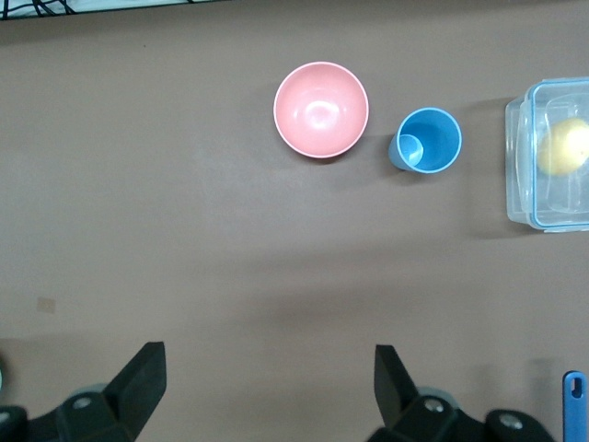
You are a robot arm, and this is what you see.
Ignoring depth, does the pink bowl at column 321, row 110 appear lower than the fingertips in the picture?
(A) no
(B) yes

(A)

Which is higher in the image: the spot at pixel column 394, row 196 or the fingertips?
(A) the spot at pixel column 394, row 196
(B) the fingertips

(A)

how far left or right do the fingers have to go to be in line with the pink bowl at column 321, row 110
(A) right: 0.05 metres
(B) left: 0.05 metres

(A)

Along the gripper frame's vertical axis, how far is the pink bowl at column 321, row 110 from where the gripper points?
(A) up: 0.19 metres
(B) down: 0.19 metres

(A)

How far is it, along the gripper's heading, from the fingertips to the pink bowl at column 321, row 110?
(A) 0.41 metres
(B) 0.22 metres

(A)

